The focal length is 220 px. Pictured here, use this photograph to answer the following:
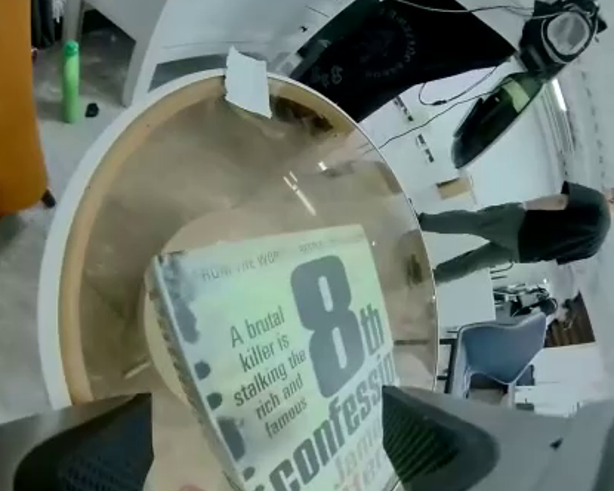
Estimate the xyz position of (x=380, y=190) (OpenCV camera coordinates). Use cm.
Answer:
(15.1, -11.4, 45.9)

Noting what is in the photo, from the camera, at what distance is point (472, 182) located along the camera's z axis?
12.723 ft

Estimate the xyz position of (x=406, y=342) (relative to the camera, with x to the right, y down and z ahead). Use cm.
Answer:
(22.5, 20.6, 45.5)

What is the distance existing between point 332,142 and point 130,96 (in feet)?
2.030

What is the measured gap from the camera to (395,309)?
48.5 centimetres

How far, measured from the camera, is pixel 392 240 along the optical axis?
1.591ft

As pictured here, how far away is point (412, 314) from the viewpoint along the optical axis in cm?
47.7

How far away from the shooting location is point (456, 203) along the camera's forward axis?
8.162 feet

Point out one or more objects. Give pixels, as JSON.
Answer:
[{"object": "book", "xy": [290, 382]}]

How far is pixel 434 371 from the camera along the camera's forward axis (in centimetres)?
39.7

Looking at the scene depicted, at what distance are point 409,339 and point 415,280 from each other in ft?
0.433

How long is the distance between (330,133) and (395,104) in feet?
15.387

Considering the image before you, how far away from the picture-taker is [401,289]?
49.3 centimetres

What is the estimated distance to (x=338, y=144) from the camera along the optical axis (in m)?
0.399
